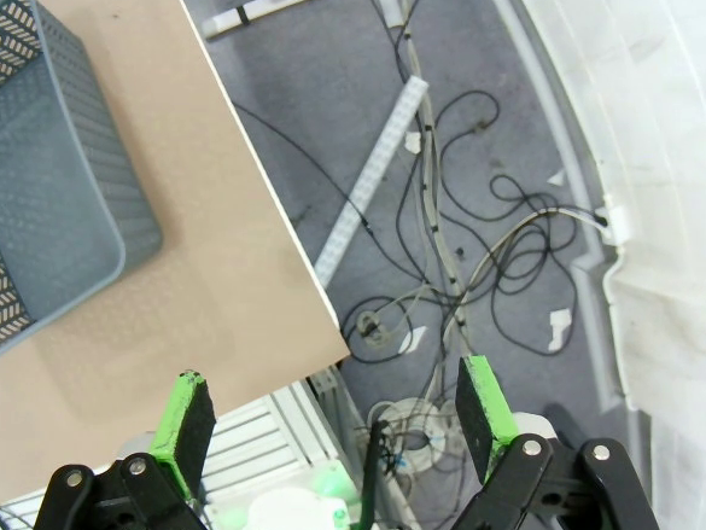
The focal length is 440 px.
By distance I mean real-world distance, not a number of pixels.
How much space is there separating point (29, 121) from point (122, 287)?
0.225m

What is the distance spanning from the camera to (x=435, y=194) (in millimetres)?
1370

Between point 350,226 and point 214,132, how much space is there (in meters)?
0.949

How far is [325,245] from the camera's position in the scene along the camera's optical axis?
4.408 feet

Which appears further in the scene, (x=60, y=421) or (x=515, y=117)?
(x=515, y=117)

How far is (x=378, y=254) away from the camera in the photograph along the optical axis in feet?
4.506

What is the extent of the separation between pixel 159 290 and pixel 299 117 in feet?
3.263

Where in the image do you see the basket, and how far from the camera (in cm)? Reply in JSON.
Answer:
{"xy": [30, 182], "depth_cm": 38.6}

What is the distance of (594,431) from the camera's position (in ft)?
5.223

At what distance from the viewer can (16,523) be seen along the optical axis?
569 mm

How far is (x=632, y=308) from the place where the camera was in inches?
49.77

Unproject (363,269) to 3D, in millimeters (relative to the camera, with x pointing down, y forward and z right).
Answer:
(15, 1375, 34)

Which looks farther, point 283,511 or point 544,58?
point 544,58

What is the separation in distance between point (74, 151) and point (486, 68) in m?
1.328

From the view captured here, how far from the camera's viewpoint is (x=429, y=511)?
4.968 feet

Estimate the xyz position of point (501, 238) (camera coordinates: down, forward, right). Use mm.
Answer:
(-91, 1418, 500)

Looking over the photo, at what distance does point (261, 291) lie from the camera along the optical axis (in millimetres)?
432

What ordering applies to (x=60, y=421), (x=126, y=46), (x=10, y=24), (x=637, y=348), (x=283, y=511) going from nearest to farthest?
(x=10, y=24)
(x=126, y=46)
(x=60, y=421)
(x=283, y=511)
(x=637, y=348)
